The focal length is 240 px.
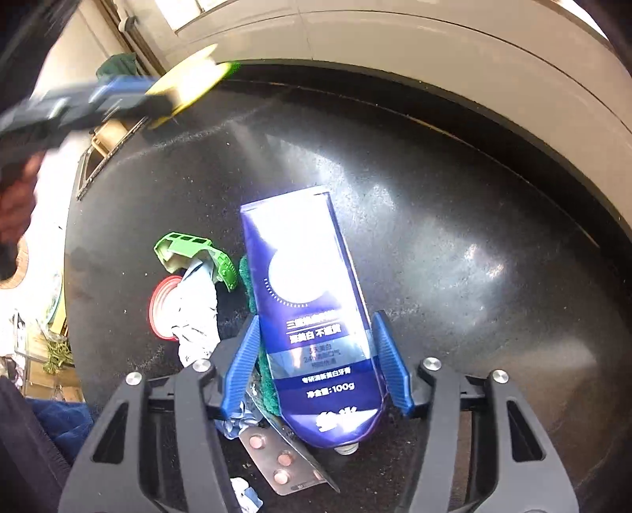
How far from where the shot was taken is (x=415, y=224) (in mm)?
160

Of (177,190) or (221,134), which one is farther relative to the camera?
(221,134)

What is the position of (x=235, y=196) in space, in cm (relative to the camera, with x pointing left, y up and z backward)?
(7.5, 5.7, -20.8)

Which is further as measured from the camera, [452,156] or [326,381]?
[452,156]

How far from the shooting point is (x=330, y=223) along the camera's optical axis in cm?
13.0

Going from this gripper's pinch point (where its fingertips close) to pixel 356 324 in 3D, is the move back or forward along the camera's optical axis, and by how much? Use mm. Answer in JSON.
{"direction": "back", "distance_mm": 20}

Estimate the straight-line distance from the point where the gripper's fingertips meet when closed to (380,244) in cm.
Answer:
6.9

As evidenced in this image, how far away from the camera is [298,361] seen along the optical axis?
0.10m

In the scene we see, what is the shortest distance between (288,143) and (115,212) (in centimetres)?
28.5

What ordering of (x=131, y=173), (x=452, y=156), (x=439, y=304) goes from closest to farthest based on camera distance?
(x=439, y=304)
(x=452, y=156)
(x=131, y=173)

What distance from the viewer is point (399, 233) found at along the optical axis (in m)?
0.16

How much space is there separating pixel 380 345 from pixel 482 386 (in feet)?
0.16

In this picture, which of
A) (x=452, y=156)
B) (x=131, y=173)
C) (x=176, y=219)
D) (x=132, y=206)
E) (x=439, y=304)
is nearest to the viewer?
(x=439, y=304)

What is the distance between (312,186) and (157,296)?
0.523 ft

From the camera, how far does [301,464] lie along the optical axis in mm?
111

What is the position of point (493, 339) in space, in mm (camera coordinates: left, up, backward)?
(-110, -50, -117)

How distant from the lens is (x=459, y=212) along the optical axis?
0.16 meters

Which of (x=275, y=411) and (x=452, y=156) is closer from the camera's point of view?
(x=275, y=411)

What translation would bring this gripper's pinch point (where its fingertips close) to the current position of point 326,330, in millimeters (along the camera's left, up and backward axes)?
(-3, 3, 20)

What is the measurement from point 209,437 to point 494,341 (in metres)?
0.16

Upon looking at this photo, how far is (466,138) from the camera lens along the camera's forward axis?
178mm

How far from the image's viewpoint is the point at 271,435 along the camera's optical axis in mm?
122

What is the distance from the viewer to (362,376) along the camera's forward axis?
0.10m

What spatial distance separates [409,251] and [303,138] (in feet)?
0.51

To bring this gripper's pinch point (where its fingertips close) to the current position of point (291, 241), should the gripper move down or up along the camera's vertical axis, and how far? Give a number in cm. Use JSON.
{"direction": "up", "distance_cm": 4.6}

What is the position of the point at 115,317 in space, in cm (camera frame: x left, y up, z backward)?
(21.6, -6.3, -18.7)

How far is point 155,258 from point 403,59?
31.3cm
